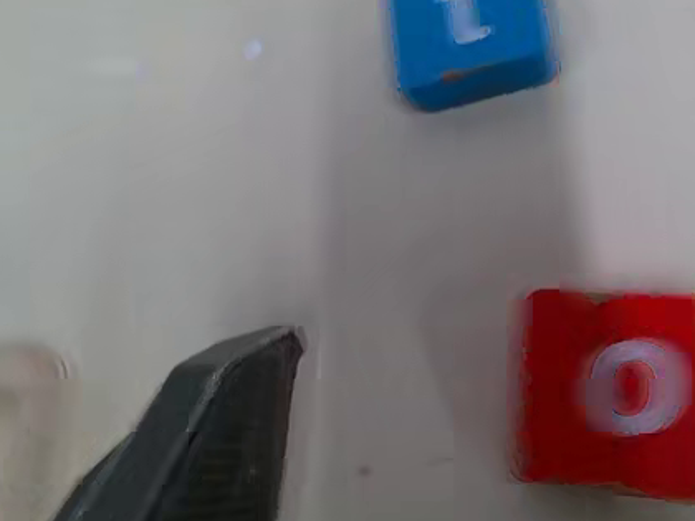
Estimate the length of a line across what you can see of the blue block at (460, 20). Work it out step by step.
Actual size ≈ 2.8 cm
Opposite edges: (393, 34), (543, 4)
Size in pixels = √((543 − 393)² + (34 − 4)²) = 153 px
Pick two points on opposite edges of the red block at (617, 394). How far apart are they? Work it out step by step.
Actual size ≈ 2.7 cm
Opposite edges: (613, 486), (622, 294)
Size in pixels = √((622 − 613)² + (486 − 294)²) = 192 px
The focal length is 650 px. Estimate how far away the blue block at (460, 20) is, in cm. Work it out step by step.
Distance = focal length × actual size ÷ size in pixels = 650 × 2.8 ÷ 153 = 11.9 cm
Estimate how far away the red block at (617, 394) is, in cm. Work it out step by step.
Distance = focal length × actual size ÷ size in pixels = 650 × 2.7 ÷ 192 = 9.1 cm
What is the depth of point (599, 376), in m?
0.093
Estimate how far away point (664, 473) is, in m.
0.088
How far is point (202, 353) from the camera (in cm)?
8.3
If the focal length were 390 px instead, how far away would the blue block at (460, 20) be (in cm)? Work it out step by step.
Distance = focal length × actual size ÷ size in pixels = 390 × 2.8 ÷ 153 = 7.1 cm
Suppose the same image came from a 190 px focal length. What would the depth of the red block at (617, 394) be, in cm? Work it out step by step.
Distance = focal length × actual size ÷ size in pixels = 190 × 2.7 ÷ 192 = 2.7 cm
